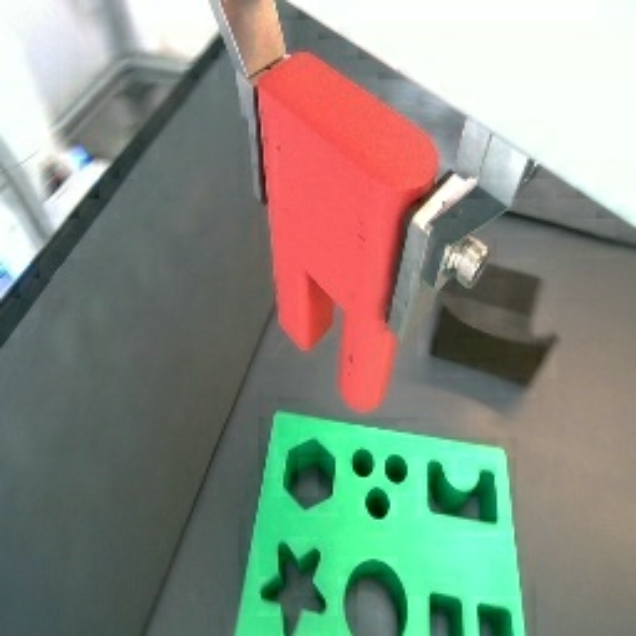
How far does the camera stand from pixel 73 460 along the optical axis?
0.337 meters

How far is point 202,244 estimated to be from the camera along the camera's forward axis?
0.463 metres

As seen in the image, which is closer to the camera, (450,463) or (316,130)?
(316,130)

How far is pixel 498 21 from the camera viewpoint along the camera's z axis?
6.3 cm

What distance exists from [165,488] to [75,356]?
12.8cm

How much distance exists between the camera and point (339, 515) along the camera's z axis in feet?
1.162

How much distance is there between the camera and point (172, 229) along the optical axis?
0.439m

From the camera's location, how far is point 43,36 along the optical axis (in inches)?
31.00

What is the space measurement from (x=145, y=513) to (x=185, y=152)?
30.6cm

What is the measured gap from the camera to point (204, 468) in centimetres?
42.3

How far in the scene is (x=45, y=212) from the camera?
486 mm

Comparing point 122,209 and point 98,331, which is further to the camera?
point 122,209

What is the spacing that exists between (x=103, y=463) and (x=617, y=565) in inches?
19.26

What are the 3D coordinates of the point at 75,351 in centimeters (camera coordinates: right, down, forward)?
(-21.4, 2.1, 35.1)

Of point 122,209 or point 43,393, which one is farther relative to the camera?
point 122,209

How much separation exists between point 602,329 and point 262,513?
0.456m

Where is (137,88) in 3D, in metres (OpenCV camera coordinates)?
(-0.400, -0.404, 0.893)

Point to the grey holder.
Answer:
(488, 326)
